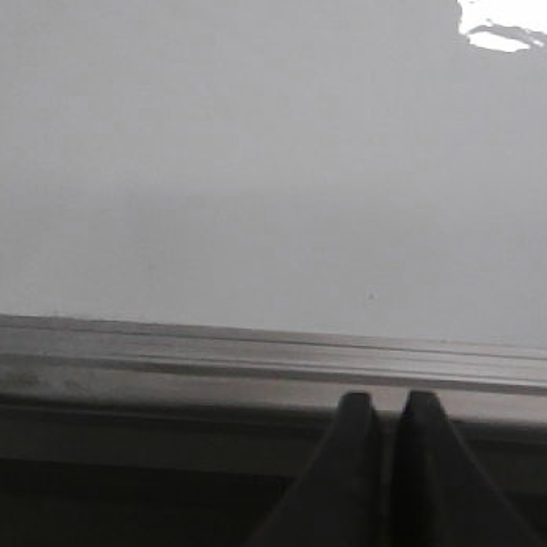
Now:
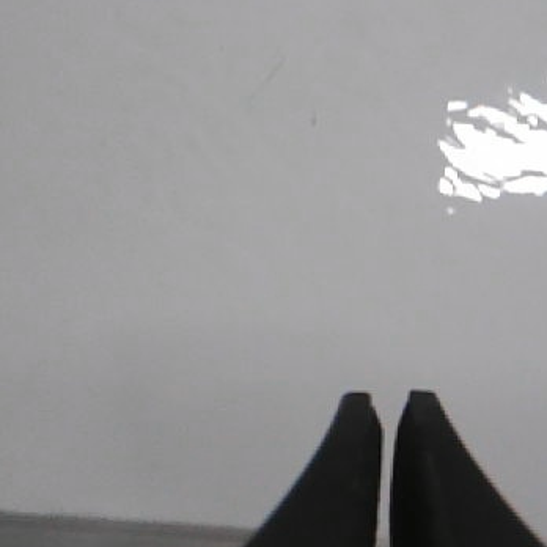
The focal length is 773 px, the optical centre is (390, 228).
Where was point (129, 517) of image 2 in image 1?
[128, 318]
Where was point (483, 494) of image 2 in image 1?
on the gripper
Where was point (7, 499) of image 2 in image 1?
out of view
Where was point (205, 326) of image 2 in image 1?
[198, 120]
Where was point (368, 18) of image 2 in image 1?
out of view
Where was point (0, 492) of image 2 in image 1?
out of view
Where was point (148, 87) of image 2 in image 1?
out of view
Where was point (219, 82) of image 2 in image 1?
out of view
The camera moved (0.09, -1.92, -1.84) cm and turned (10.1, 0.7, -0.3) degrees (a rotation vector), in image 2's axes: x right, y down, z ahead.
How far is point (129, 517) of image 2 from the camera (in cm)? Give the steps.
Same point in image 1: (128, 318)
Lens distortion: small
Without the rotation = (128, 318) rotated by (-10.1, -0.7, 0.3) degrees = (107, 460)
Parallax in y = 460 − 517 = -57 px
Pixels from centre = 460 − 228 = 232 px
Depth = (focal length × move down − pixels from centre × move ahead) ÷ parallax = (773 × (-1.92) − 232 × (-1.84)) ÷ (-57) = (-1484.16 − (-426.88)) ÷ (-57) = -1057.28 ÷ (-57) = 18.5 cm
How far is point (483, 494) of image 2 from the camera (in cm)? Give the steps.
Same point in image 1: it moves with the camera, so can't triangulate
Estimated depth ≈ 8.4 cm
